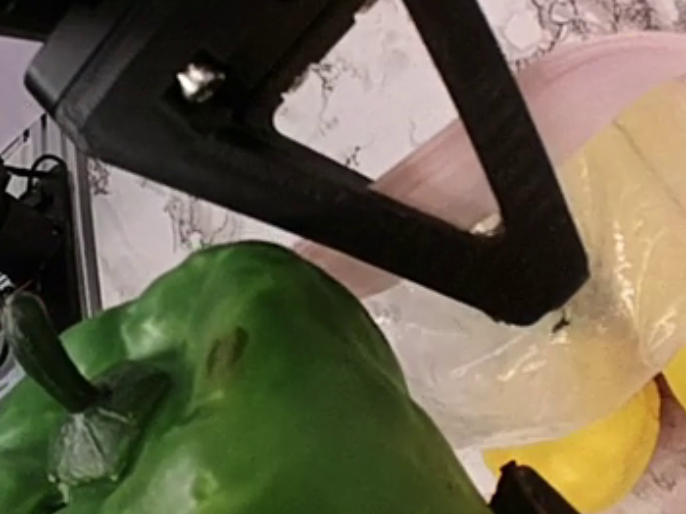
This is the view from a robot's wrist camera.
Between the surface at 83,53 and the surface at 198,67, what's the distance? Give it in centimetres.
Around 1.8 cm, point to point.
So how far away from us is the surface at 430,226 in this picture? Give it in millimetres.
About 103 mm.
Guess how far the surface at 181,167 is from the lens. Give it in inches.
It's about 3.8 in away.
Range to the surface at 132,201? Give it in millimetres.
About 527 mm.
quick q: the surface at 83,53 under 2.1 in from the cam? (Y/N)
N
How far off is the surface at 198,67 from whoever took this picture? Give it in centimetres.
9.2 cm from the camera.
